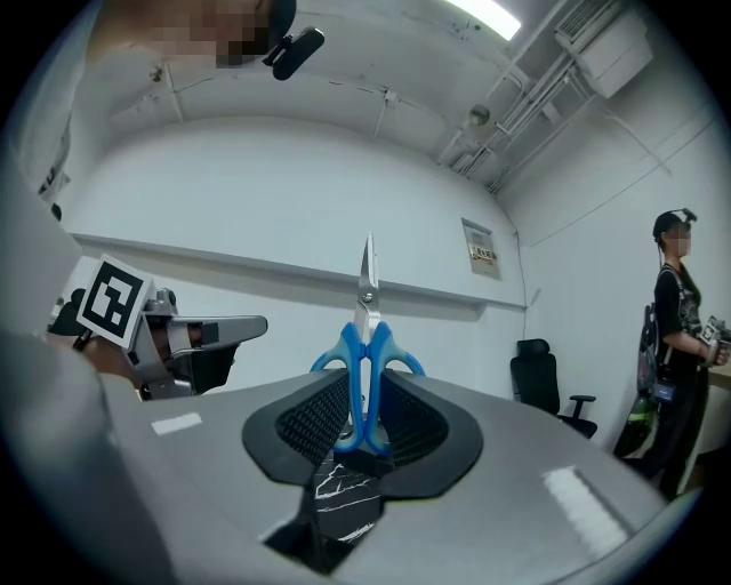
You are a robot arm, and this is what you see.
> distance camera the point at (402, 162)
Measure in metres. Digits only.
1.4
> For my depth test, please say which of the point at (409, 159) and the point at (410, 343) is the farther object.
point at (409, 159)
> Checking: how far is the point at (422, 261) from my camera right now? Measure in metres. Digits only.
1.1
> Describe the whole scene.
In a white-walled room with exposed pipes on the ceiling, a gripper with black textured jaws holds blue-handled scissors with the blades pointing up. On the left is another gripper device bearing a black-and-white marker, and part of a person's head shows at the top left. On the right, a person in dark clothes and a cap stands near a black office chair.
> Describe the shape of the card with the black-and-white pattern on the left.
It is a flat square.
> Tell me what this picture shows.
A gripper's dark jaws hold a pair of blue-handled scissors upright in a white-walled room, with people and another gripper device around it.
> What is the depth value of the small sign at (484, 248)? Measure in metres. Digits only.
1.4
